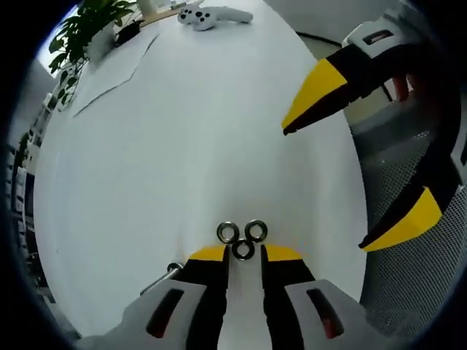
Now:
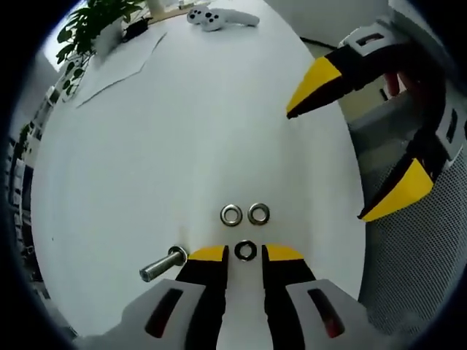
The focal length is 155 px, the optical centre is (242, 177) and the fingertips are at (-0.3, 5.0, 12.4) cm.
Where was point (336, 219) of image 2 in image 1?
[337, 228]
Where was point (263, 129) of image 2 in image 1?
[260, 139]
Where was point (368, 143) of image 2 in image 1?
[371, 148]
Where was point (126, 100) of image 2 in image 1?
[121, 108]
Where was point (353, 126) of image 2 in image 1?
[356, 129]
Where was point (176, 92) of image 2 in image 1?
[169, 98]
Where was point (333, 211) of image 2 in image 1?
[334, 220]
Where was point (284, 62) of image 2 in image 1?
[282, 62]
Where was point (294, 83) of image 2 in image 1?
[293, 88]
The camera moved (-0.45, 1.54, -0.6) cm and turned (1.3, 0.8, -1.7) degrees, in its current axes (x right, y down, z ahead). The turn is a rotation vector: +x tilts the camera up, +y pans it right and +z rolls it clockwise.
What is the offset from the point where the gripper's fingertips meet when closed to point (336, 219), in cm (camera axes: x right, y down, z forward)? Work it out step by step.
Match in image 1: (337, 228)
Lens distortion: too large to triangulate
Depth by eye ≈ 13.2 cm
Right of the camera ≈ 9.5 cm
Down from the camera ≈ 4.3 cm
From the fingertips = (right, down, depth) - fingertips = (9.5, 4.3, 13.2) - (-0.3, 5.0, 12.4) = (9.8, -0.7, 0.8) cm
Would the fingertips close on that exact spot? no
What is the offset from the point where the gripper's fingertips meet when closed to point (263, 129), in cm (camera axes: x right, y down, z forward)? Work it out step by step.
Match in image 1: (260, 139)
Lens distortion: too large to triangulate
Depth by eye ≈ 15.4 cm
Right of the camera ≈ 2.1 cm
Down from the camera ≈ -5.0 cm
From the fingertips = (right, down, depth) - fingertips = (2.1, -5.0, 15.4) - (-0.3, 5.0, 12.4) = (2.4, -10.0, 3.0) cm
Would the fingertips close on that exact spot? no
